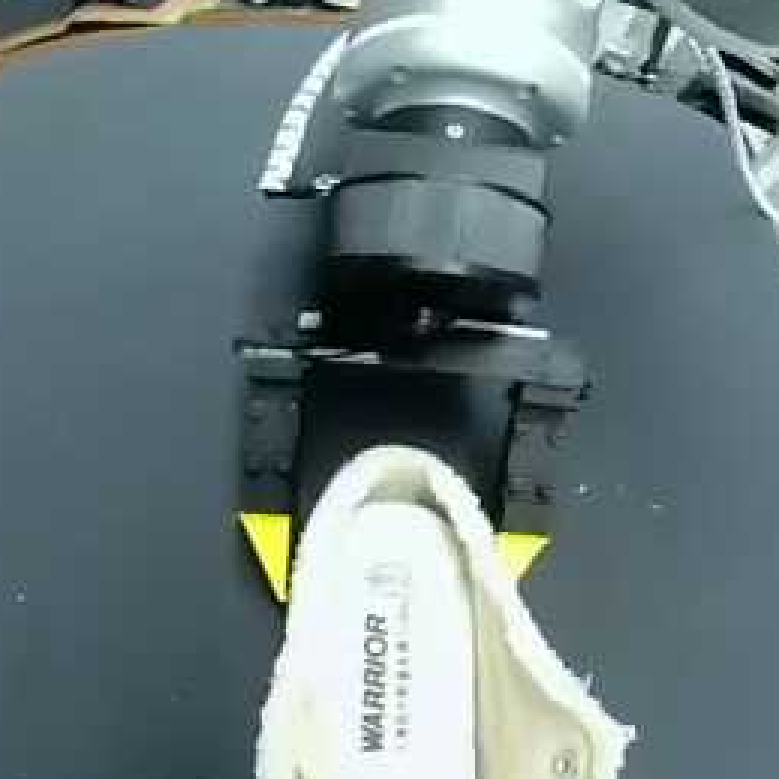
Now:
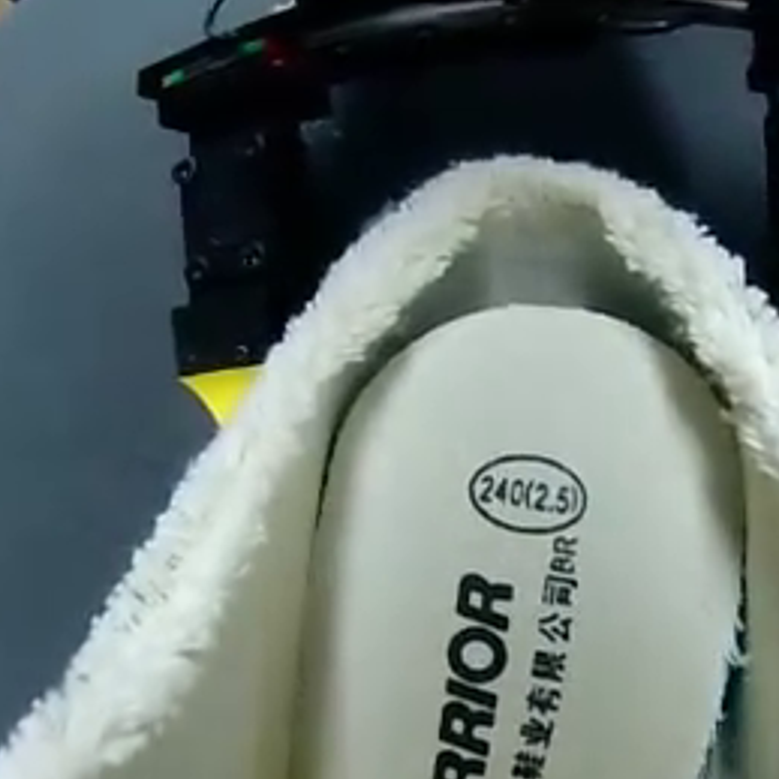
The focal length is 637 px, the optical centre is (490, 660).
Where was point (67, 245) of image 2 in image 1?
[107, 381]
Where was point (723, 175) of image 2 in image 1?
[485, 420]
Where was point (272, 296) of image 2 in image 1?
[289, 482]
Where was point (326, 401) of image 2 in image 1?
[320, 542]
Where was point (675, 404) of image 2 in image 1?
[447, 544]
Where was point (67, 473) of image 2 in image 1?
[122, 539]
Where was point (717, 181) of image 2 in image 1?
[481, 424]
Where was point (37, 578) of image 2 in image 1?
[98, 598]
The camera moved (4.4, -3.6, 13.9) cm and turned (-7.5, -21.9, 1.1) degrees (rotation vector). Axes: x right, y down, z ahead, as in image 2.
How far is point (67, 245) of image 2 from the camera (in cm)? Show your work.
Match in image 1: (107, 381)
Lens distortion: too large to triangulate
Depth ≈ 12.8 cm
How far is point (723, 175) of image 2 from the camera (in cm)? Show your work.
Match in image 1: (485, 420)
Lens distortion: too large to triangulate
Depth ≈ 10.9 cm
